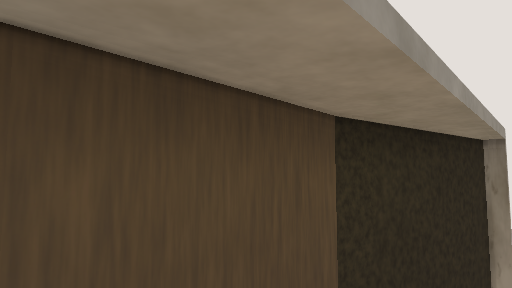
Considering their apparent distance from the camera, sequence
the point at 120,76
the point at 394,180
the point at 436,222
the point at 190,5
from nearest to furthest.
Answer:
the point at 190,5 → the point at 120,76 → the point at 394,180 → the point at 436,222

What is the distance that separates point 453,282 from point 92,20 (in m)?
3.078

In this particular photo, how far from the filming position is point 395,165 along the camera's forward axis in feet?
7.867

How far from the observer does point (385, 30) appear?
883 millimetres

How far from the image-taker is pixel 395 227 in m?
2.346

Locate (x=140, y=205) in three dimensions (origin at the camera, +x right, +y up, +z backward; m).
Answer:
(-0.330, -0.176, -1.037)

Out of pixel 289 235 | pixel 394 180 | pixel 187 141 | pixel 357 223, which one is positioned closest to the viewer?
pixel 187 141

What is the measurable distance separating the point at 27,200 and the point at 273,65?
0.736m

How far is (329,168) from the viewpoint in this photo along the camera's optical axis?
1.947 m

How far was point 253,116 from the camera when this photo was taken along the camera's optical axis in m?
1.463

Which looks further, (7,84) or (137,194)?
(137,194)

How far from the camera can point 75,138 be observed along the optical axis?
90.4 centimetres

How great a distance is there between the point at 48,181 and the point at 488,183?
3.646 metres

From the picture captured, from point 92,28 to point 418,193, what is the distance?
2390 mm

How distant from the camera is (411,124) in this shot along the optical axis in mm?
2383

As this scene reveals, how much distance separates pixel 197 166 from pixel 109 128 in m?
0.331

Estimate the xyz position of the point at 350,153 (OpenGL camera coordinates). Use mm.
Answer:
(547, -55, -2098)

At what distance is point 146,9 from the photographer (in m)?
0.735

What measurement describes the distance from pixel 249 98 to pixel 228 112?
0.142 meters

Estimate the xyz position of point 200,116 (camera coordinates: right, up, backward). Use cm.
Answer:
(-18.9, 9.4, -123.7)

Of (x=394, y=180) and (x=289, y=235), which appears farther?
(x=394, y=180)

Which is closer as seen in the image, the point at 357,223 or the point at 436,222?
the point at 357,223

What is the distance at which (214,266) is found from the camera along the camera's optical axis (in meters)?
1.249
